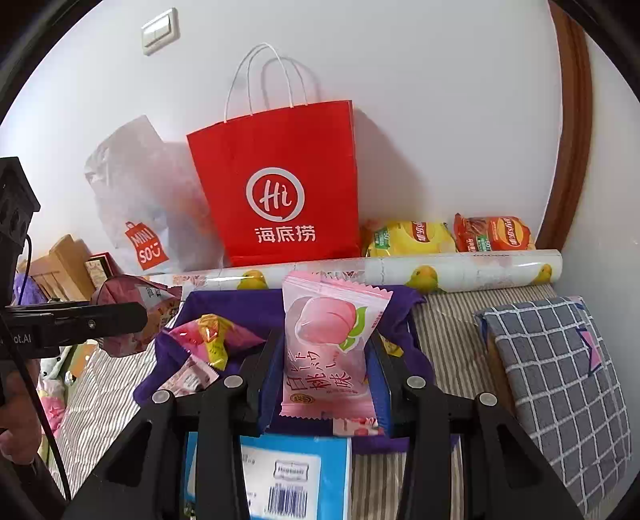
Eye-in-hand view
> closer to camera: the spot at [187, 133] or the spot at [319, 81]?
The spot at [319, 81] is in front.
> closer to camera: the spot at [415, 69] or the spot at [443, 131]?
The spot at [415, 69] is in front.
> closer to camera: the spot at [489, 169] or the spot at [365, 446]?
The spot at [365, 446] is in front.
> Looking at this photo, what's the depth of the spot at [229, 381]?
Estimated at 3.0 inches.
> Calculate the distance from the spot at [319, 81] to the spot at [187, 133].
roughly 10.3 inches
> what's the real distance the spot at [229, 381] to the spot at [489, 169]
Around 20.1 inches.
